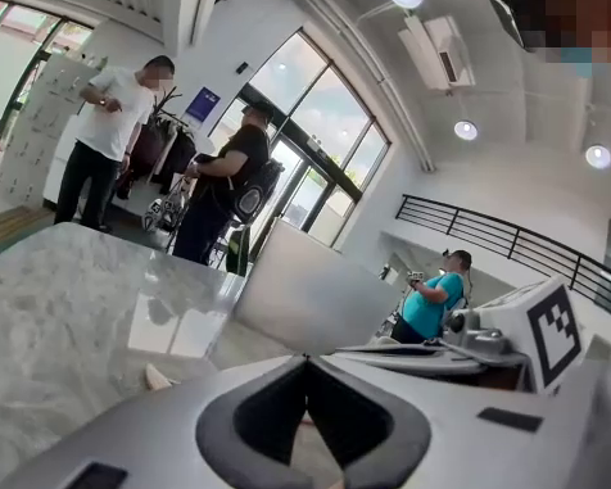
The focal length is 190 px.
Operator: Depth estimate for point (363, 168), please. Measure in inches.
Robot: about 191.8in
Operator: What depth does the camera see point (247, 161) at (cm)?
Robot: about 100.9cm
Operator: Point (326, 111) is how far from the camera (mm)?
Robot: about 3768mm
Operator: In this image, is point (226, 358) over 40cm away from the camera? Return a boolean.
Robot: false
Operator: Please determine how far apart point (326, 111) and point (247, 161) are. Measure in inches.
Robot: about 147.7in
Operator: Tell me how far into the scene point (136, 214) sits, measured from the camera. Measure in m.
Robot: about 2.229m
